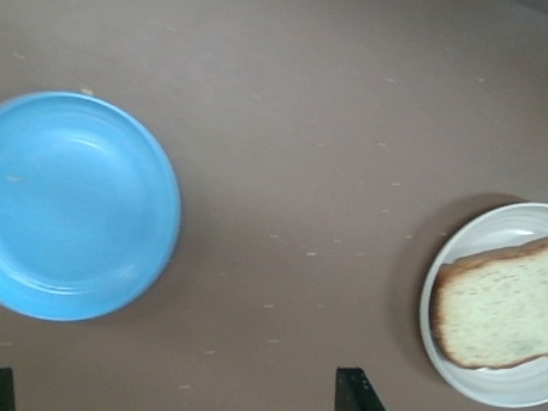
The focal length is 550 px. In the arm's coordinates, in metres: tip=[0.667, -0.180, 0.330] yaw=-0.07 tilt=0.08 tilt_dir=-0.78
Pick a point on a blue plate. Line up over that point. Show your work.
Blue plate: at (60, 202)
Spot straight below the gripper: (177, 196)
Error right in the image ~ -0.104 m
Error up in the image ~ -0.005 m
Image right, in the arm's axes = (cos(yaw), sin(yaw)) = (cos(-0.07), sin(-0.07)) = (0.998, -0.070)
Image up, in the arm's axes = (-sin(yaw), cos(yaw)) = (0.070, 0.998)
Move = error right * image right + error up * image up = -0.104 * (0.998, -0.070) + (-0.005) * (0.070, 0.998) = (-0.104, 0.002) m
New position = tip + move = (0.667, -0.180) + (-0.104, 0.002) = (0.563, -0.178) m
Length of the move = sqrt((-0.104)**2 + 0.002**2) = 0.104 m
Already lined up (within 0.02 m)? 0.104 >= 0.02, so no
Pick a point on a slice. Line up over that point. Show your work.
Slice: at (503, 303)
Spot straight below the gripper: (177, 196)
Error right in the image ~ 0.301 m
Error up in the image ~ -0.113 m
Image right, in the arm's axes = (cos(yaw), sin(yaw)) = (cos(-0.07), sin(-0.07)) = (0.998, -0.070)
Image up, in the arm's axes = (-sin(yaw), cos(yaw)) = (0.070, 0.998)
Move = error right * image right + error up * image up = 0.301 * (0.998, -0.070) + (-0.113) * (0.070, 0.998) = (0.292, -0.134) m
New position = tip + move = (0.667, -0.180) + (0.292, -0.134) = (0.959, -0.314) m
Length of the move = sqrt(0.292**2 + (-0.134)**2) = 0.321 m
Already lined up (within 0.02 m)? 0.321 >= 0.02, so no
